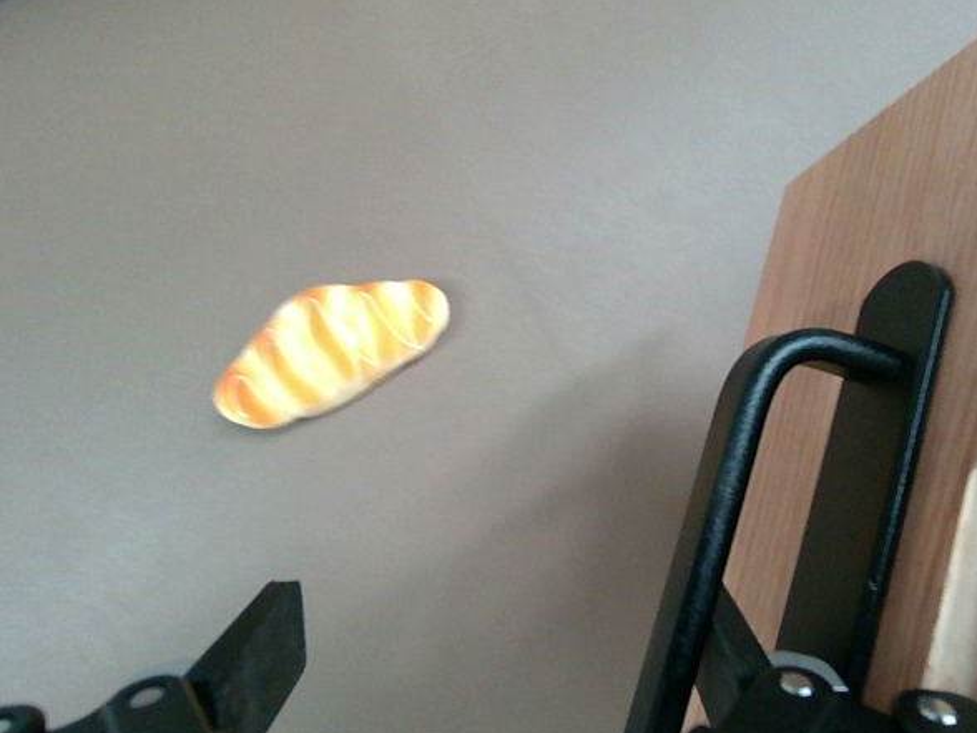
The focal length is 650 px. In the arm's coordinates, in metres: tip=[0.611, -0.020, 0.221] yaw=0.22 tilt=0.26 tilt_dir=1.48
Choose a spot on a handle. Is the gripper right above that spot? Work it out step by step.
Handle: pixel (718, 489)
Going straight down, the gripper lands at: (485, 473)
Gap right in the picture ≈ 0.044 m
Gap up in the picture ≈ 0.022 m (measured in the arm's xy plane; from this camera angle, the point appears below the landing spot)
Picture right, in the arm's axes = (cos(yaw), sin(yaw)) = (cos(0.22), sin(0.22)) = (0.976, 0.218)
Picture up, in the arm's axes = (-sin(yaw), cos(yaw)) = (-0.218, 0.976)
Move = gap right * picture right + gap up * picture up = 0.044 * (0.976, 0.218) + 0.022 * (-0.218, 0.976) = (0.038, 0.031) m
Target = tip + move = (0.611, -0.020) + (0.038, 0.031) = (0.649, 0.011) m
Length of the move = sqrt(0.038^2 + 0.031^2) = 0.049 m
Lined up (within 0.02 m)? 0.049 >= 0.02, so no
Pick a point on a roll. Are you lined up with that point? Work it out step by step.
Roll: pixel (333, 351)
Going straight down, the gripper lands at: (485, 473)
Gap right in the picture ≈ -0.081 m
Gap up in the picture ≈ 0.069 m
Picture right, in the arm's axes = (cos(yaw), sin(yaw)) = (cos(0.22), sin(0.22)) = (0.976, 0.218)
Picture up, in the arm's axes = (-sin(yaw), cos(yaw)) = (-0.218, 0.976)
Move = gap right * picture right + gap up * picture up = -0.081 * (0.976, 0.218) + 0.069 * (-0.218, 0.976) = (-0.094, 0.050) m
Target = tip + move = (0.611, -0.020) + (-0.094, 0.050) = (0.517, 0.030) m
Length of the move = sqrt((-0.094)^2 + 0.050^2) = 0.106 m
Lined up (within 0.02 m)? 0.106 >= 0.02, so no
